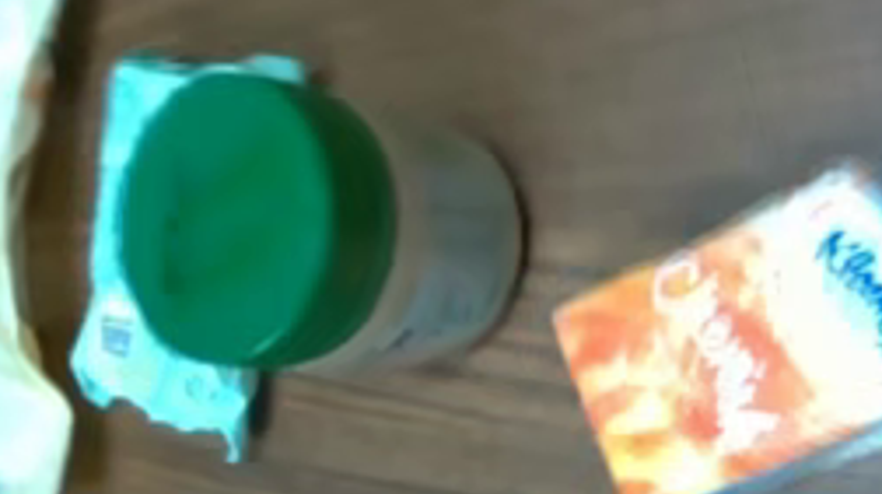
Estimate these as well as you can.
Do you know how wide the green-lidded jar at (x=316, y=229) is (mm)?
59
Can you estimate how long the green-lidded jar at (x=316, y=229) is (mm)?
99
